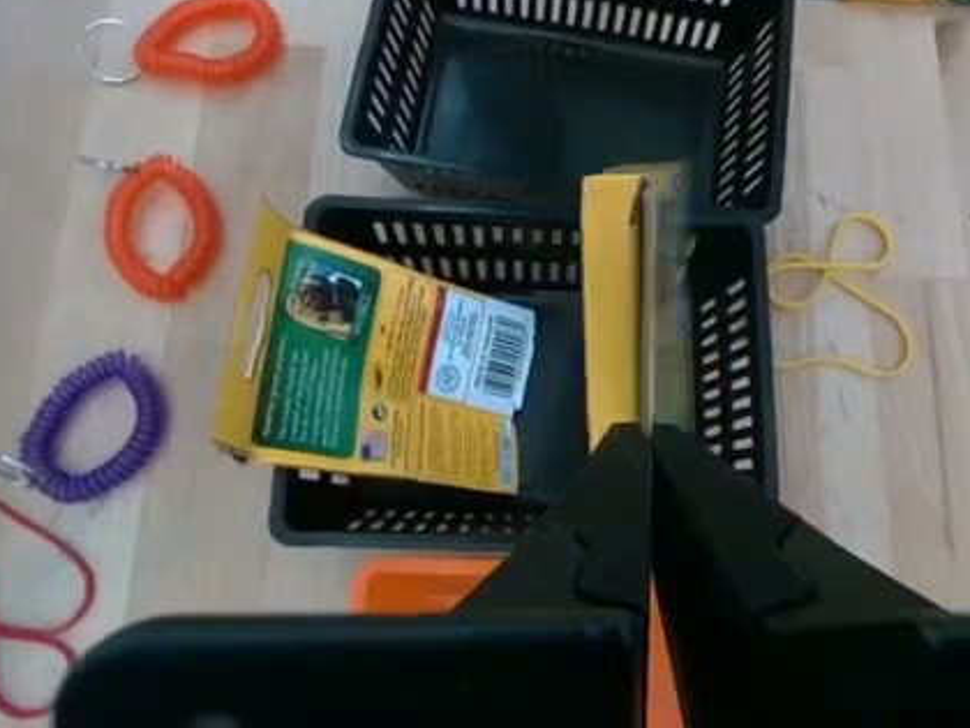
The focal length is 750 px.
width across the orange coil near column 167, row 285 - 4.6 cm
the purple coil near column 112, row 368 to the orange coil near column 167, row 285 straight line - 3.6 cm
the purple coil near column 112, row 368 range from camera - 27.7 cm
